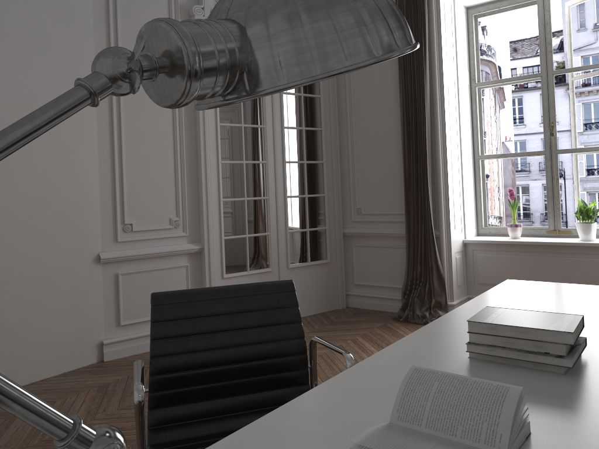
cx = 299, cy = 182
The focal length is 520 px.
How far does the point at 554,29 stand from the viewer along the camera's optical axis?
24.2 feet

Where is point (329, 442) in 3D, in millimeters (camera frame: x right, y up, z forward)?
(57, -489, 973)

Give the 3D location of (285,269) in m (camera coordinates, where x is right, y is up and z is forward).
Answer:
(-0.14, -0.83, 4.90)

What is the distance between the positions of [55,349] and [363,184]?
3.11 meters

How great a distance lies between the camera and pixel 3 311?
11.1ft

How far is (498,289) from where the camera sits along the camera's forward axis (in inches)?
90.8

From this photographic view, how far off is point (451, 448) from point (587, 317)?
1.15 metres

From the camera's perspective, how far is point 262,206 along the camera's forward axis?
4780 mm

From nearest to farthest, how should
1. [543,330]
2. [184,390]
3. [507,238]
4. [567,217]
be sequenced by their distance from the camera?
[543,330] < [184,390] < [507,238] < [567,217]

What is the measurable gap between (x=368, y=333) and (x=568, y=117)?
4.89m

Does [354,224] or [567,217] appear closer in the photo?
[354,224]

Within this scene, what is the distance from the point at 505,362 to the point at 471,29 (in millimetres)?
4546

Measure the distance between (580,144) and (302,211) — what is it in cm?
454

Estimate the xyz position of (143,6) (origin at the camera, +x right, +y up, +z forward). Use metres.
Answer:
(-1.27, 1.44, 4.22)

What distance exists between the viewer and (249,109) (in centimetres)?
474

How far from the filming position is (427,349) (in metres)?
1.50

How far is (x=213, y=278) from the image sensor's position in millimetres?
4431

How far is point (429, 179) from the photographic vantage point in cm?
471

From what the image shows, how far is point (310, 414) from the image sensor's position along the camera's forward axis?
1.10m

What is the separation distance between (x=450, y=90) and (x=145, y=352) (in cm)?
352

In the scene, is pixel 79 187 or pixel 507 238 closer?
pixel 79 187

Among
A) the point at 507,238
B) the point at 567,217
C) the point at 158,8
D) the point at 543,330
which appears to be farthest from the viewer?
the point at 567,217

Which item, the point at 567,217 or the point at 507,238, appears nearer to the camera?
the point at 507,238
